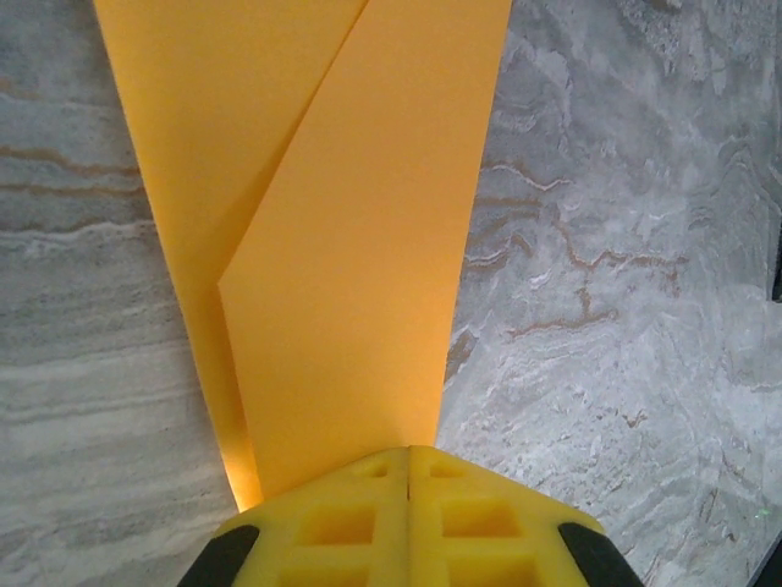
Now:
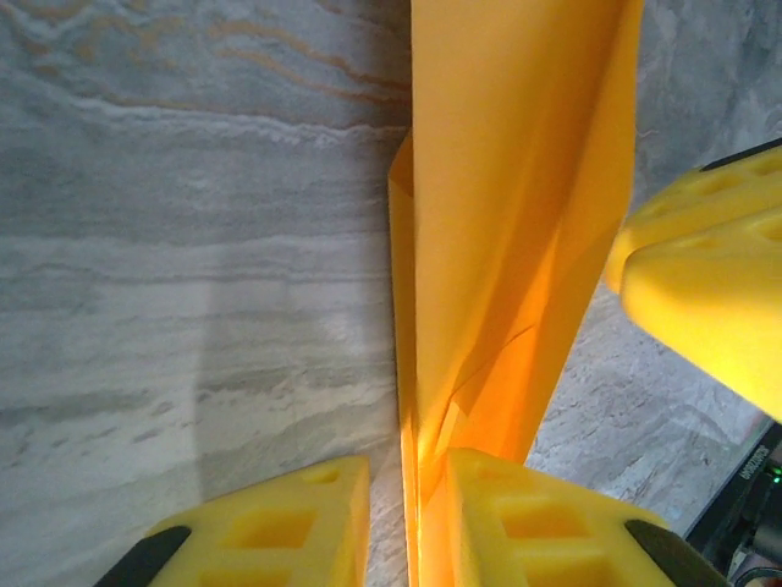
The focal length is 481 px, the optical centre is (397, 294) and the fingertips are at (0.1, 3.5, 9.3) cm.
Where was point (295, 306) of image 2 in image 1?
[23, 452]
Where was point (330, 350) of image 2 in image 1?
[95, 496]
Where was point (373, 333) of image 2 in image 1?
[165, 468]
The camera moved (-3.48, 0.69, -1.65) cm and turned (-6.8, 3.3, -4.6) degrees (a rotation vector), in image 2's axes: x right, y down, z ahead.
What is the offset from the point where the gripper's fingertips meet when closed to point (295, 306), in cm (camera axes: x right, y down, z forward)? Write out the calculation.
In image 1: (23, 452)
Lens distortion: small
Corrected for the turn = (23, 452) rotated by (6.8, -3.3, 4.6) degrees = (-22, 365)
Disparity in x = -22 − 295 = -317 px
Pixels from centre = -22 − 397 = -419 px
Depth = (focal length × move right − pixels from centre × move ahead) ÷ disparity = (481 × (-3.48) − (-419) × (-1.65)) ÷ (-317) = (-1673.88 − 691.35) ÷ (-317) = -2365.23 ÷ (-317) = 7.5 cm
Right of the camera = (x − centre x) × depth ÷ focal length = (295 − 397) × 7.5 ÷ 481 = -1.6 cm
Down from the camera = (y − centre y) × depth ÷ focal length = (306 − 294) × 7.5 ÷ 481 = 0.2 cm
Offset = (right, down, depth) − fingertips = (-1.6, 0.2, 7.5) − (0.1, 3.5, 9.3) = (-1.7, -3.3, -1.8) cm
Would closing now pinch that exact spot? no
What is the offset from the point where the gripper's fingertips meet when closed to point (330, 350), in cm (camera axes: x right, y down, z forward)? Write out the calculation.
In image 1: (95, 496)
Lens distortion: small
Corrected for the turn = (95, 496) rotated by (6.8, -3.3, 4.6) degrees = (55, 413)
Disparity in x = 55 − 330 = -275 px
Pixels from centre = 55 − 397 = -342 px
Depth = (focal length × move right − pixels from centre × move ahead) ÷ disparity = (481 × (-3.48) − (-342) × (-1.65)) ÷ (-275) = (-1673.88 − 564.3) ÷ (-275) = -2238.18 ÷ (-275) = 8.1 cm
Right of the camera = (x − centre x) × depth ÷ focal length = (330 − 397) × 8.1 ÷ 481 = -1.1 cm
Down from the camera = (y − centre y) × depth ÷ focal length = (350 − 294) × 8.1 ÷ 481 = 0.9 cm
Offset = (right, down, depth) − fingertips = (-1.1, 0.9, 8.1) − (0.1, 3.5, 9.3) = (-1.2, -2.6, -1.2) cm
Would closing now pinch that exact spot? no
